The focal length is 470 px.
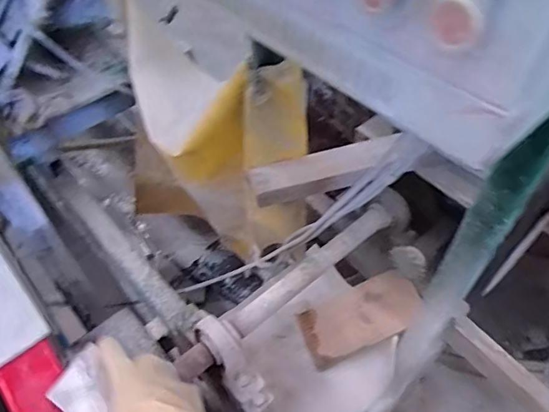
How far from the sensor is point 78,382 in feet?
1.783

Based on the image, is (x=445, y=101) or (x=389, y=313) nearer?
(x=445, y=101)

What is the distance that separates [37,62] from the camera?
960mm

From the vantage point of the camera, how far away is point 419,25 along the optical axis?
26.0 cm

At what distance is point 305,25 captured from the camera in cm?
33.2

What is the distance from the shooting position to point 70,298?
1054 millimetres

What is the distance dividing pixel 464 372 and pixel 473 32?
128.2 cm

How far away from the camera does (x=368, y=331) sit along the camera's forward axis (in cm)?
92.4

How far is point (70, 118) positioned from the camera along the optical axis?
1.057 meters

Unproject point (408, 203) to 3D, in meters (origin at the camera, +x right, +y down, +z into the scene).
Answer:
(0.254, -0.004, 0.886)

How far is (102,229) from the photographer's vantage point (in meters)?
1.062

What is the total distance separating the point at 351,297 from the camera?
97.5 cm

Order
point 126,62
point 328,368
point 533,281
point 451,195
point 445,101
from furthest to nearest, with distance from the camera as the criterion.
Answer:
point 533,281, point 126,62, point 328,368, point 451,195, point 445,101

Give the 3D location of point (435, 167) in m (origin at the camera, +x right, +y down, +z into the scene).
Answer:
(0.281, -0.067, 0.817)

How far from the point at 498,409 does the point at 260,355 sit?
713 mm

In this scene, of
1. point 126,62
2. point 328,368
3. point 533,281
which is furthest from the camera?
point 533,281

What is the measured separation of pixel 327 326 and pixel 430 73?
75.5 cm

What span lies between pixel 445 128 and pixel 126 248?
0.886 metres

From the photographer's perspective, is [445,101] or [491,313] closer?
[445,101]

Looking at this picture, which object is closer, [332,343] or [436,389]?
[332,343]

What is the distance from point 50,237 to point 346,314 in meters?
0.632

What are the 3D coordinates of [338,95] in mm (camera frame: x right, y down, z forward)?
(163, -280, 1185)

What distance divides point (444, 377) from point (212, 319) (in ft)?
2.812
